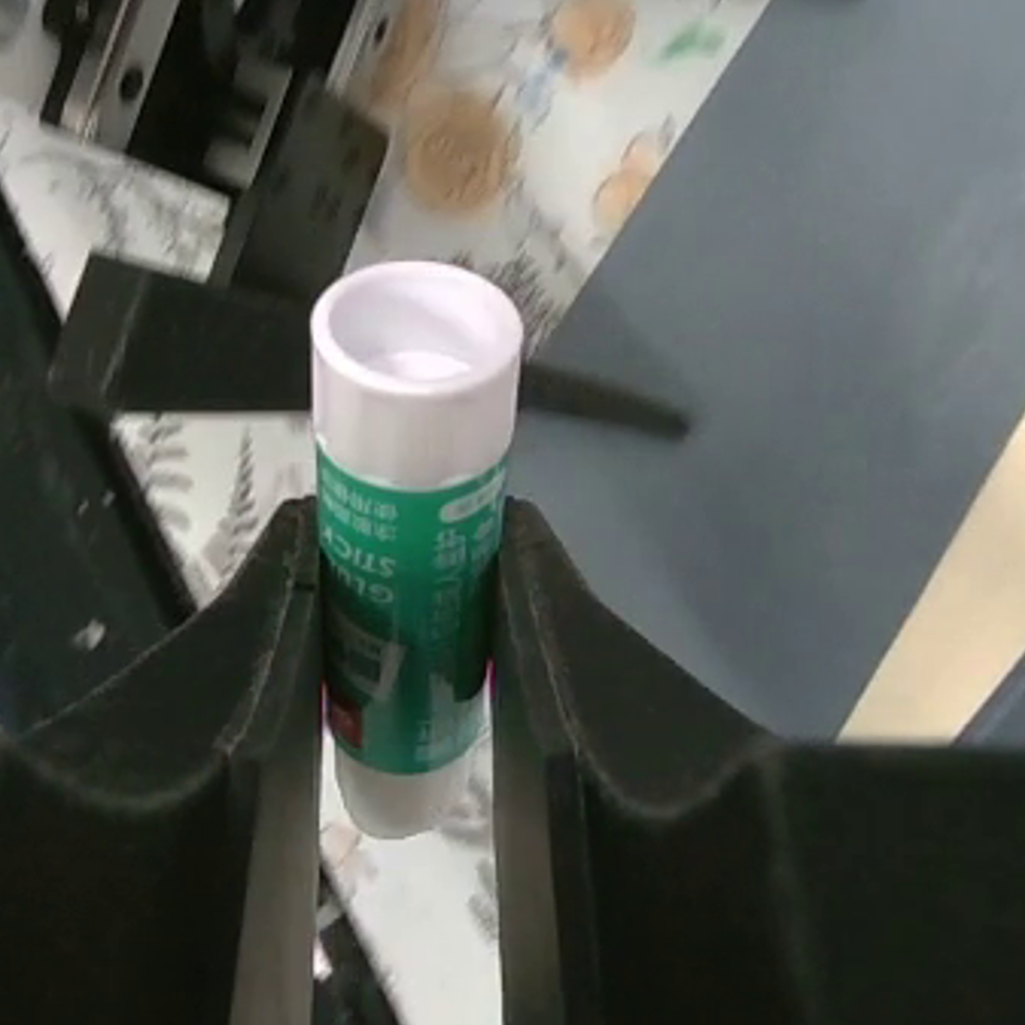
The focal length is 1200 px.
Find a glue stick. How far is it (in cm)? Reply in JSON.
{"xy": [418, 342], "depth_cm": 11.3}
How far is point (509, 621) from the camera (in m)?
0.110
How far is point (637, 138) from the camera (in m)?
0.249
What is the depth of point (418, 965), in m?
0.256
